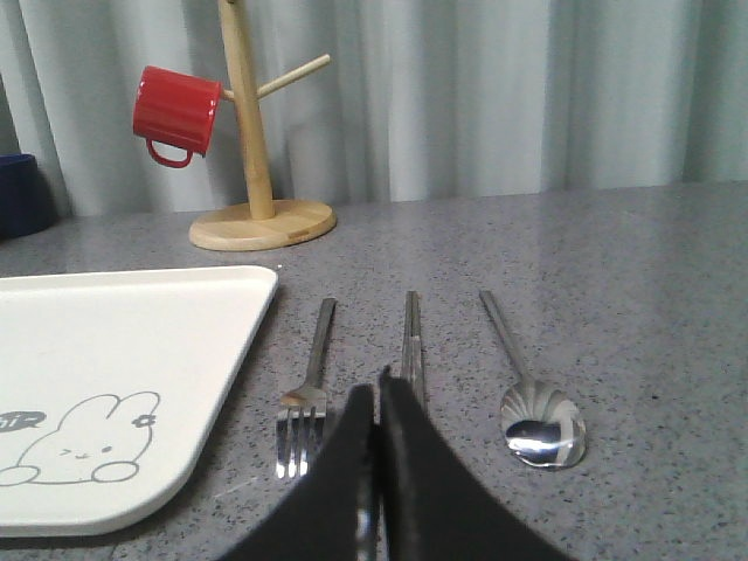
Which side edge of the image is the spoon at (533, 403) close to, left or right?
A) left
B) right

B) right

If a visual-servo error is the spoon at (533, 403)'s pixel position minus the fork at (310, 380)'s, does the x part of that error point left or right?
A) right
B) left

A) right

